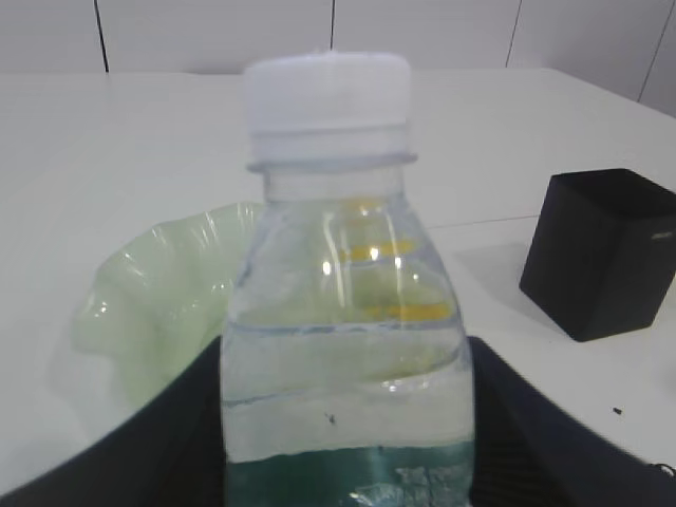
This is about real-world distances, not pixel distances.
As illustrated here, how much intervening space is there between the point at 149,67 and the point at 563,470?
941mm

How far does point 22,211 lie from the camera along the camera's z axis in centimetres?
49.2

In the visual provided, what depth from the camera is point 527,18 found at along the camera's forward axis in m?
1.046

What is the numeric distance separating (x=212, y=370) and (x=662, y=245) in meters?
0.356

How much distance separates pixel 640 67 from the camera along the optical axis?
1196mm

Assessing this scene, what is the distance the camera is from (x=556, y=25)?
1.076m

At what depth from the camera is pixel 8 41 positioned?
2.658ft

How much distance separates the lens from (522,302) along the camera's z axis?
16.58 inches

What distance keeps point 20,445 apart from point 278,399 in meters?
0.259

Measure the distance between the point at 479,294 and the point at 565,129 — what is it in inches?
19.13

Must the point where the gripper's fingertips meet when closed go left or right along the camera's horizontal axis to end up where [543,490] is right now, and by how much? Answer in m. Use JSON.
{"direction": "right", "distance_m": 0.025}

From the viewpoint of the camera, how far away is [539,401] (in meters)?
0.088

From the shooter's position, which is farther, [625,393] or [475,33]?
[475,33]

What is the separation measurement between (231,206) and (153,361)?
0.140m

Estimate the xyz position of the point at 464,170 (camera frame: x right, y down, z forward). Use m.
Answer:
(0.155, -0.081, 0.640)

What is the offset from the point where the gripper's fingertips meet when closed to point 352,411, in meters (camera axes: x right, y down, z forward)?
(0.000, 0.000, -0.026)

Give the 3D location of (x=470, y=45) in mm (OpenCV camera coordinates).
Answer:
(263, -379, 1039)

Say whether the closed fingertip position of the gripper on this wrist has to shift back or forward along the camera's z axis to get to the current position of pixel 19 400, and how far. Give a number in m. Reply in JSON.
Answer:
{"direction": "forward", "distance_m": 0.188}

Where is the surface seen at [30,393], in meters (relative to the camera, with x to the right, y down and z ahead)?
(-0.184, 0.094, 0.314)

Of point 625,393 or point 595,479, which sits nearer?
point 595,479

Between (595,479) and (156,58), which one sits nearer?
(595,479)

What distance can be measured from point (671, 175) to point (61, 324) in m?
0.704

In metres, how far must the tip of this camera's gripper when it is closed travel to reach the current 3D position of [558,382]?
0.277

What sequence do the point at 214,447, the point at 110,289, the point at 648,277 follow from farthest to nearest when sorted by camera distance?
the point at 648,277, the point at 110,289, the point at 214,447

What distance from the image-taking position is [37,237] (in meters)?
0.458

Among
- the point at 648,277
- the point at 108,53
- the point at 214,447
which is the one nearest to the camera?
the point at 214,447

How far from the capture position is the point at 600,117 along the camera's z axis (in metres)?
0.858
